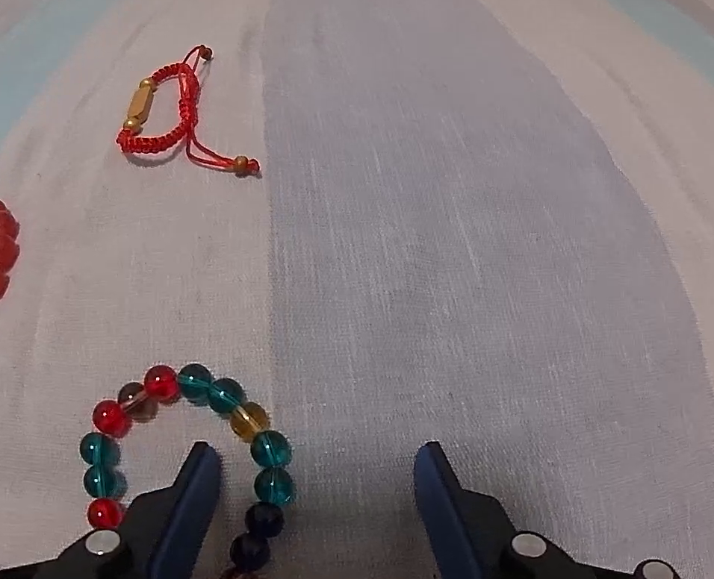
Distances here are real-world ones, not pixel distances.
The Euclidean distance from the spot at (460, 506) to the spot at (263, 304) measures 7.9 cm.
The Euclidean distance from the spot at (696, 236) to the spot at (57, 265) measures 25.2 cm.
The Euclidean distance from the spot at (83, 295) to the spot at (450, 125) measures 15.3 cm.
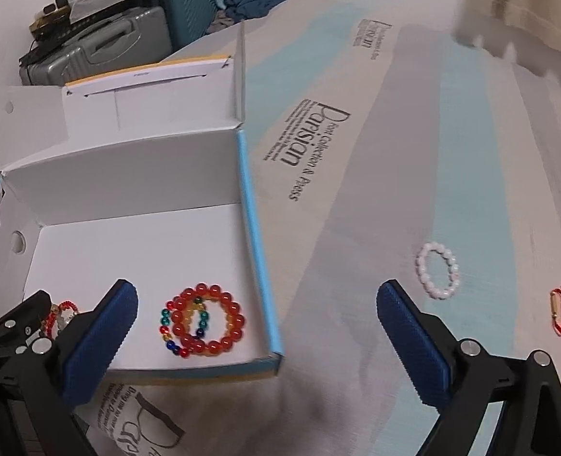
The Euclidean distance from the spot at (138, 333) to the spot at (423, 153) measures 51.0 cm.
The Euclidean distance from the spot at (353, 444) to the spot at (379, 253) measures 22.3 cm.
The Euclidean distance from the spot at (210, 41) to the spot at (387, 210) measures 73.7 cm.
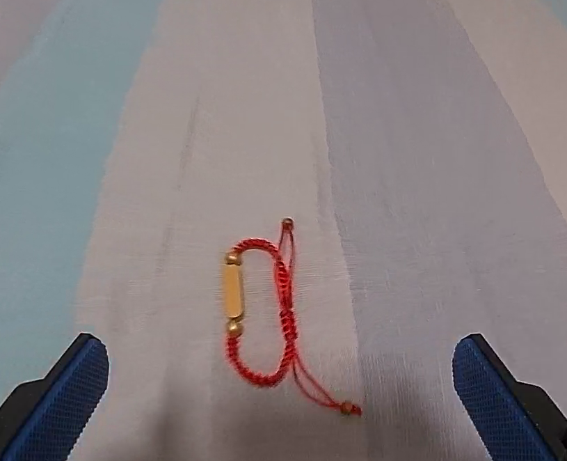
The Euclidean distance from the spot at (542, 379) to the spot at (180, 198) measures 22.6 cm.
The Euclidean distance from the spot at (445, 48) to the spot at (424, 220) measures 17.8 cm.
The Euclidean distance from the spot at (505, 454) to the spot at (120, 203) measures 23.5 cm.
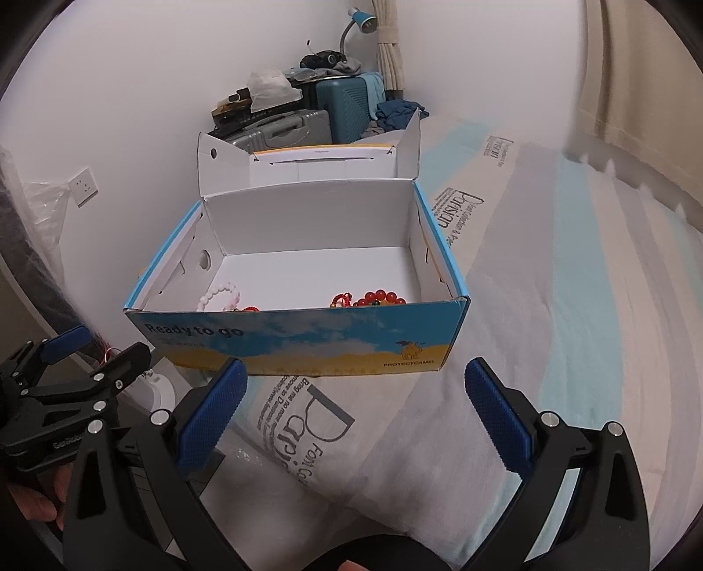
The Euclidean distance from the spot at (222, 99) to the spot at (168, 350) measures 94.6 cm.
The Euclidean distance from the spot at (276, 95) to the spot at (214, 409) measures 98.2 cm.
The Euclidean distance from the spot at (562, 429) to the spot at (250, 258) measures 46.1 cm.
